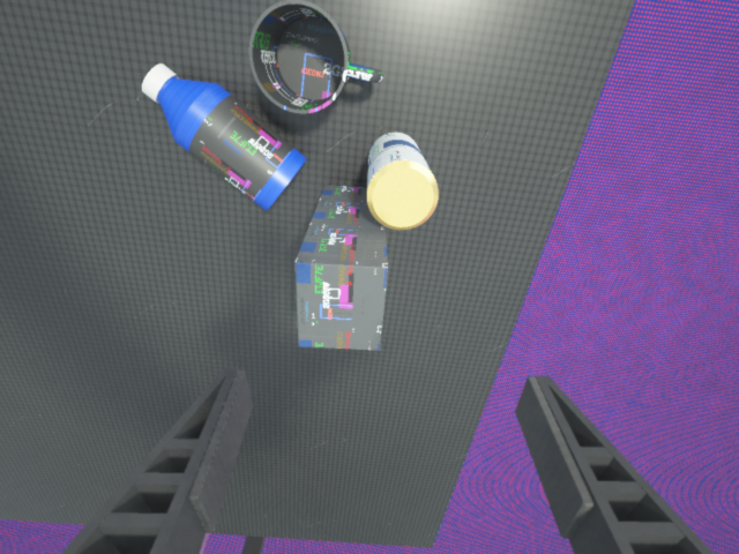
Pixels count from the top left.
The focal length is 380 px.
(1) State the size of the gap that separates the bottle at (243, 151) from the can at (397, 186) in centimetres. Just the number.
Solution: 6.0
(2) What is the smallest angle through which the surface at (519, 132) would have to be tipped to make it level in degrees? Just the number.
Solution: 0
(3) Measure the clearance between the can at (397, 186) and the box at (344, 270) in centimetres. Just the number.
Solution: 0.7
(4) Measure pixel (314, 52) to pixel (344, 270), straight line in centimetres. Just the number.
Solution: 22.5
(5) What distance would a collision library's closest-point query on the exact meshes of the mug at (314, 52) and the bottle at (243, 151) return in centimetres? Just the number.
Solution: 3.1
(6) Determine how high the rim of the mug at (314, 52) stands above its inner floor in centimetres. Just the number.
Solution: 7.7
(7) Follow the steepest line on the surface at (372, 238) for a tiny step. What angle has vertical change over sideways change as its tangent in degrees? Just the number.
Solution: 90
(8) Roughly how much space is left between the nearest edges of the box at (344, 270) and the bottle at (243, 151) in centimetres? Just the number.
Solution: 3.2
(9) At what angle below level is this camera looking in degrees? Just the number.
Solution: 61
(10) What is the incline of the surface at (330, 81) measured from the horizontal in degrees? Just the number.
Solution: 0
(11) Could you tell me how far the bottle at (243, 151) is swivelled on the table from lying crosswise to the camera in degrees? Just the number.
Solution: 41
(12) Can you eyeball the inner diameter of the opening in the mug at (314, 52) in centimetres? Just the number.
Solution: 6.9
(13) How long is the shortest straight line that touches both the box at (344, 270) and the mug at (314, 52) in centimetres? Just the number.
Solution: 7.9
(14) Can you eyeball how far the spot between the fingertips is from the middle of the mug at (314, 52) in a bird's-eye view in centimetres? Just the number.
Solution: 10.7
